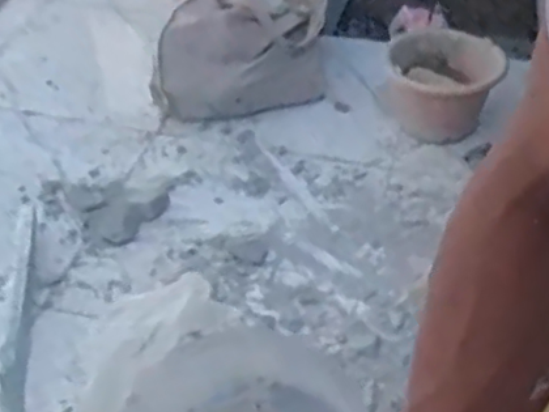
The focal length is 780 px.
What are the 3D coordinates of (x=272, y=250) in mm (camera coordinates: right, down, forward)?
(-3, 80, 1410)

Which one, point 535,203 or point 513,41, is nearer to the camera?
point 535,203

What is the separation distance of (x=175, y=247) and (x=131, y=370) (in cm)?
43.4

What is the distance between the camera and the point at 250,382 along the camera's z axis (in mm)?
957

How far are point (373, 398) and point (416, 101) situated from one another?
629 millimetres

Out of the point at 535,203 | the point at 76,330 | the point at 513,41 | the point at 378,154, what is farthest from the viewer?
the point at 513,41

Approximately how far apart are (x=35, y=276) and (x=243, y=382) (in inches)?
20.45

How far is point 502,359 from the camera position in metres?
0.373

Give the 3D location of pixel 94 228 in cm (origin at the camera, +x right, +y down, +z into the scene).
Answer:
(-32.3, 4.0, 144.2)

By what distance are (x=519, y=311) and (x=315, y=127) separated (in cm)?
134.7

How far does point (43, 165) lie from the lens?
5.125 ft

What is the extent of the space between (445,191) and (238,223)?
421mm

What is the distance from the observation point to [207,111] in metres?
1.673

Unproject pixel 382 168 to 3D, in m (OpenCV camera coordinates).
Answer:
(0.224, -0.079, 1.606)

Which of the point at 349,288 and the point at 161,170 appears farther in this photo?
the point at 161,170

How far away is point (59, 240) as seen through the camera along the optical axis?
141.7 centimetres

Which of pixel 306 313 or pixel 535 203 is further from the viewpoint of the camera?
pixel 306 313

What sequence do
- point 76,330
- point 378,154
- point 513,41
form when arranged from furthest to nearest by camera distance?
point 513,41 → point 378,154 → point 76,330

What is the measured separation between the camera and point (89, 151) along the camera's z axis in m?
1.639

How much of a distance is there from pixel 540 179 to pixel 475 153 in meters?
1.310

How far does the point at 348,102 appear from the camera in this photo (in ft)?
5.765

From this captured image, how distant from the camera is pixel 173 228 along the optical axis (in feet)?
4.815

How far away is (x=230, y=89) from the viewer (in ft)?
5.495
